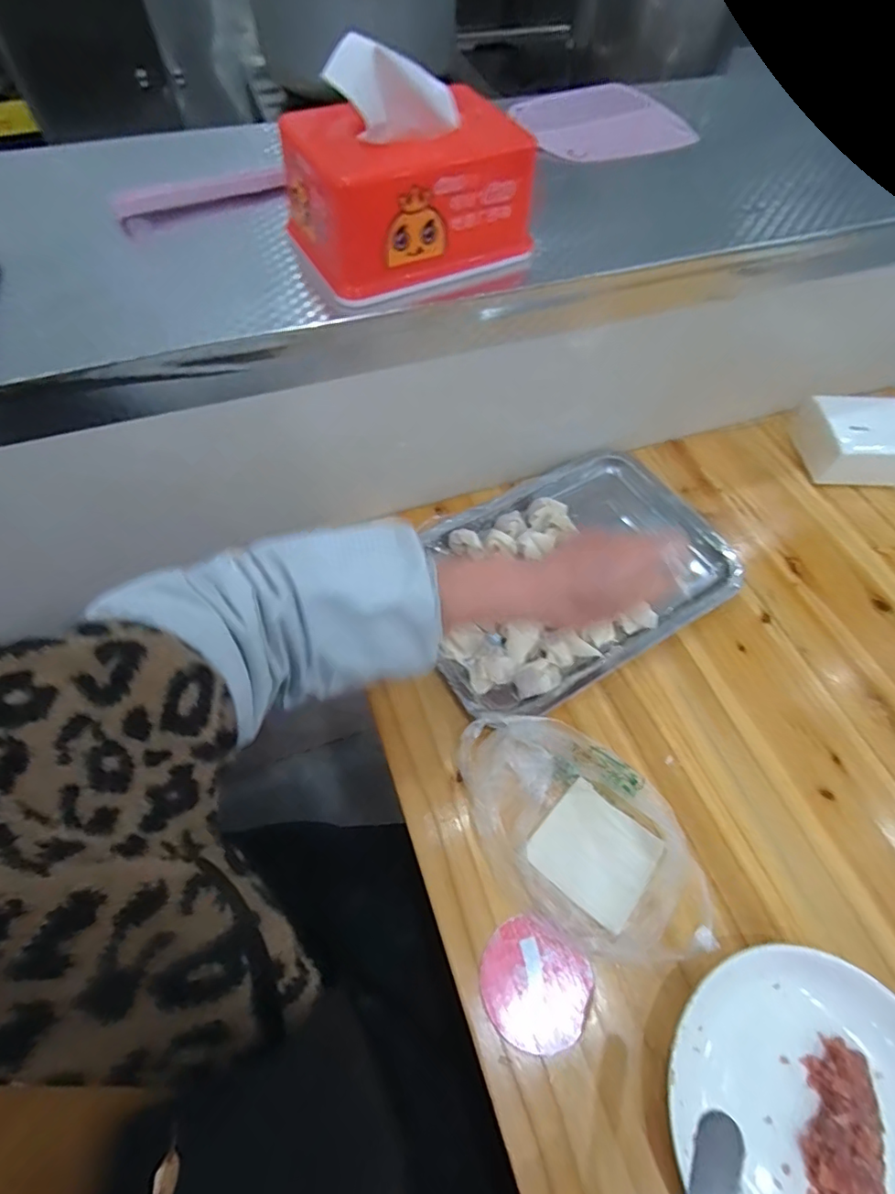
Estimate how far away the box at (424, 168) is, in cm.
35.7
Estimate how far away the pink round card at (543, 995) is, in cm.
35.4
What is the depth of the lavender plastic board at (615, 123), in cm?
53.2
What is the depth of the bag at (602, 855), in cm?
38.7
